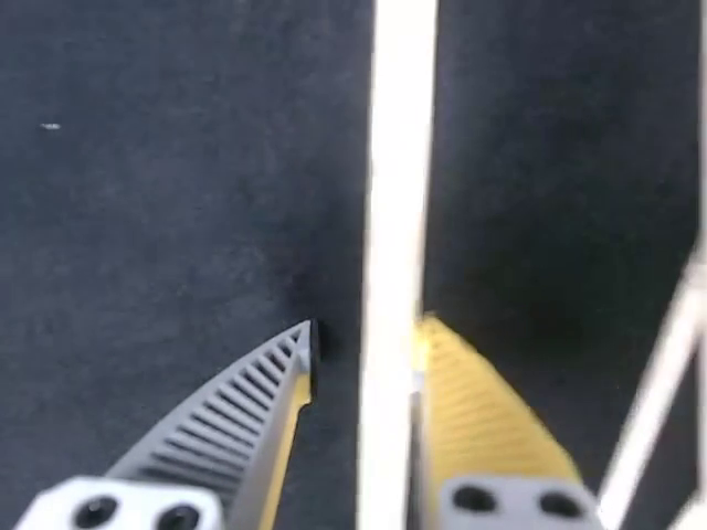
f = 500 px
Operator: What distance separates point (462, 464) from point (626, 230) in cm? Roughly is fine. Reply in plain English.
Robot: Best guess: 8 centimeters.
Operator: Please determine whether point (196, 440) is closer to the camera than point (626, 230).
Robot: Yes
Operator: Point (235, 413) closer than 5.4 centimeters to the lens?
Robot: No
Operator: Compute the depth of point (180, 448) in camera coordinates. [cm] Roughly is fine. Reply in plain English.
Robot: Approximately 9 centimeters.
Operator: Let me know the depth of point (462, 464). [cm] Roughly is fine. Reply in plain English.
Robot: 8 centimeters.
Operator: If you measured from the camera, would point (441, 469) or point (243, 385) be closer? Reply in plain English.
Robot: point (441, 469)
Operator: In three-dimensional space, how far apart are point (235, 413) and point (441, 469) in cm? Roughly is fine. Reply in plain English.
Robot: They're about 4 centimeters apart.
